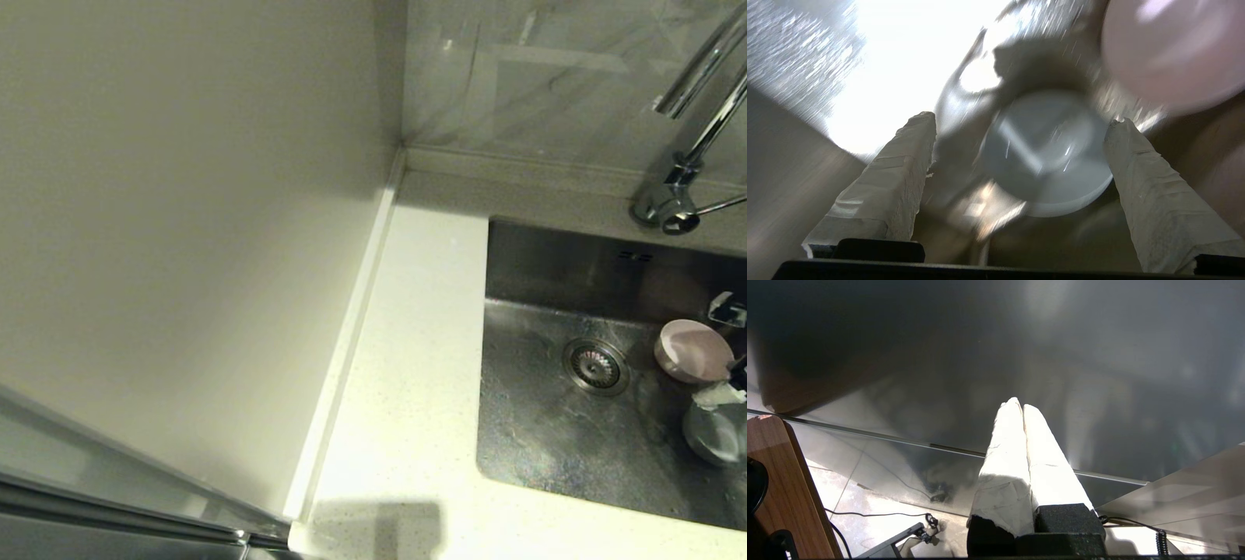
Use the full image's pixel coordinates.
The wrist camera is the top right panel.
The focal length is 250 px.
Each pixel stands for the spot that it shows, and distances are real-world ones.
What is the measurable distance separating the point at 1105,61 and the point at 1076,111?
57 mm

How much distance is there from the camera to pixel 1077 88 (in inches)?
9.90

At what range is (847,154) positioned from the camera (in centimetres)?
28.7

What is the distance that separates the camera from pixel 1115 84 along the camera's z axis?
241 mm

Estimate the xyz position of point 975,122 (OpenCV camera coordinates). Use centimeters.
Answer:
(-2.3, -2.0, 27.1)

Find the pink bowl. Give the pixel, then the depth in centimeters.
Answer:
[1171,50], 22.0 centimeters

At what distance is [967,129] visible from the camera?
27.5 centimetres

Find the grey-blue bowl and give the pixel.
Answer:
[1046,155]

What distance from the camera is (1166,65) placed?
223 millimetres

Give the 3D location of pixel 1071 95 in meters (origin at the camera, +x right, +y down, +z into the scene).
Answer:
(0.076, -0.047, 0.255)

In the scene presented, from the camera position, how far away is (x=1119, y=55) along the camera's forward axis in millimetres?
226

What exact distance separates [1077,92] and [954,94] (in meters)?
0.127

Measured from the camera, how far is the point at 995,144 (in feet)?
0.921

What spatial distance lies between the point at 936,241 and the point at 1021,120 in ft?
0.621

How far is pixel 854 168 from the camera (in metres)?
0.291

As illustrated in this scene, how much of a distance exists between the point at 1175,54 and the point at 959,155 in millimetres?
234
